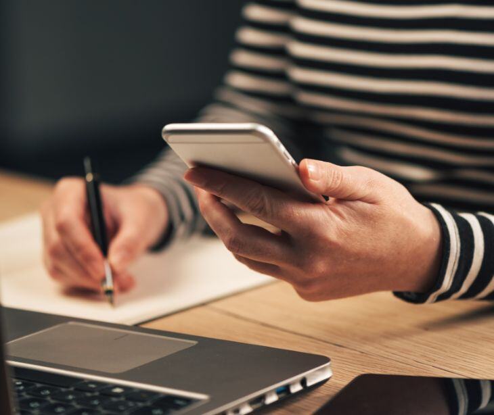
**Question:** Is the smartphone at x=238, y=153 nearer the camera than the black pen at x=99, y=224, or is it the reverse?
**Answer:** The smartphone is nearer the lens.

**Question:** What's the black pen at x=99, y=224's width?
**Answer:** Roughly 1.2cm.

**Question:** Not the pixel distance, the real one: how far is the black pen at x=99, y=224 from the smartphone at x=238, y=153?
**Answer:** They're about 28.1cm apart.

